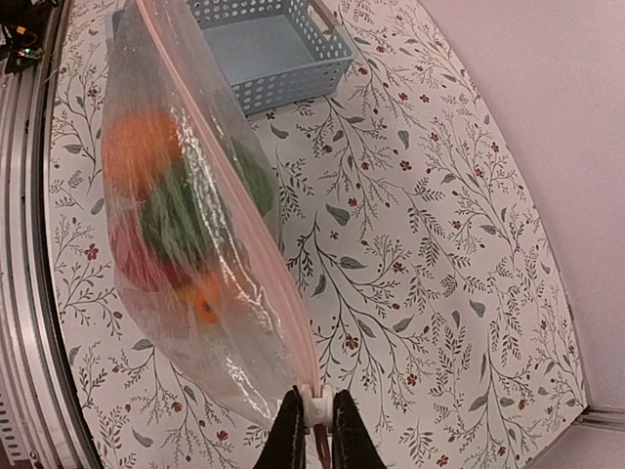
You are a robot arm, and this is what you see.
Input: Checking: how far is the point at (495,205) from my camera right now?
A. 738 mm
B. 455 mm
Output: B
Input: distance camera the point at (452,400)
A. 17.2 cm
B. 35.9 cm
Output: B
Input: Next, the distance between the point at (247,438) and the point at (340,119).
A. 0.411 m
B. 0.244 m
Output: A
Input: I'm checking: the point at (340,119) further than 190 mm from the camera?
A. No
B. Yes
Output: B
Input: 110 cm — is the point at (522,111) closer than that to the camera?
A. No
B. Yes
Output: B
